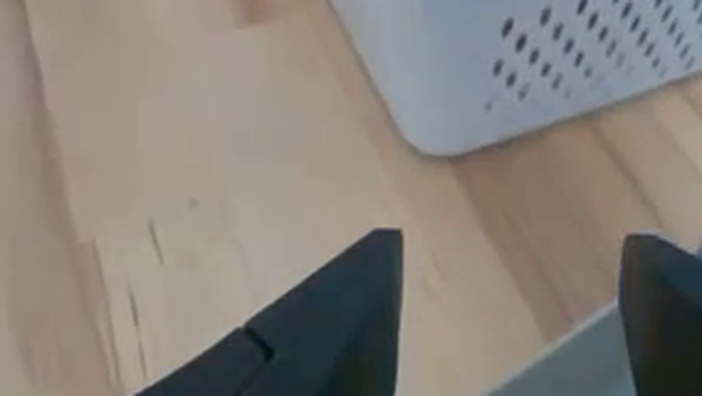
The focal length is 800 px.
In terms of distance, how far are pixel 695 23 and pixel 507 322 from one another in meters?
0.107

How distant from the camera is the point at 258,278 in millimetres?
238

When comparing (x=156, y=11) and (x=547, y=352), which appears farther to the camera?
(x=156, y=11)

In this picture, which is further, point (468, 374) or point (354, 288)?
point (468, 374)

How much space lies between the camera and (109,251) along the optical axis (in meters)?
0.246

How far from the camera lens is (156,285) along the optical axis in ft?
0.786

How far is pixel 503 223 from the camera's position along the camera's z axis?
24.3 centimetres

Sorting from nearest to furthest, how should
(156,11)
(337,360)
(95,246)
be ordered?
1. (337,360)
2. (95,246)
3. (156,11)

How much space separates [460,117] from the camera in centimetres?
23.2

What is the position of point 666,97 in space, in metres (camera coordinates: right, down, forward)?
(0.109, -0.034, 0.264)

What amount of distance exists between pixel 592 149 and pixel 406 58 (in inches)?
3.05

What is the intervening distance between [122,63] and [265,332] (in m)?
0.227

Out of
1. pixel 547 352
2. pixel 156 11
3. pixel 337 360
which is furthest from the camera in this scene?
pixel 156 11

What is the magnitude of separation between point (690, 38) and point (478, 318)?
0.362ft

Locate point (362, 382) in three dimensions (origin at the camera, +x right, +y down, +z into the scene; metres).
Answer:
(0.002, 0.019, 0.084)

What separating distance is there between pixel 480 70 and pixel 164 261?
4.21 inches

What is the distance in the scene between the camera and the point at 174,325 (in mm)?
233

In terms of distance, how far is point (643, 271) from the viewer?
94mm

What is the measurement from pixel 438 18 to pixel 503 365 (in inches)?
3.78

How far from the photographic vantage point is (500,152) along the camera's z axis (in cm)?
25.6

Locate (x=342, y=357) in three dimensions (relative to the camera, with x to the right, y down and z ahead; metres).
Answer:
(0.000, 0.014, 0.075)

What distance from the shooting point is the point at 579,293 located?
0.230m

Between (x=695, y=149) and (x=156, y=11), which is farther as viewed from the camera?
(x=156, y=11)
